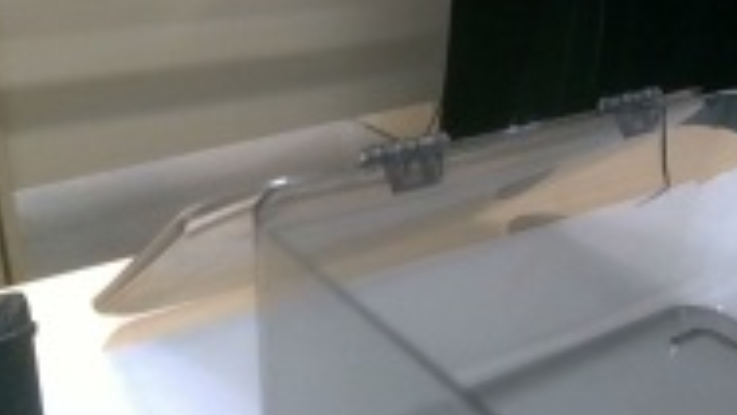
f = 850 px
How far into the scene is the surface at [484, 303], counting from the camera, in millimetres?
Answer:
approx. 311 millimetres
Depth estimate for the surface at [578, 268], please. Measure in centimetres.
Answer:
approx. 33.3 centimetres
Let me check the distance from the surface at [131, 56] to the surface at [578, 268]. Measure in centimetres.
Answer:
approx. 125.5 centimetres
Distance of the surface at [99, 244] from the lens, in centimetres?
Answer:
approx. 177.4 centimetres
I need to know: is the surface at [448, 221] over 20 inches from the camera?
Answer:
nope
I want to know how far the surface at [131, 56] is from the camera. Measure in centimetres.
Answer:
approx. 145.7 centimetres
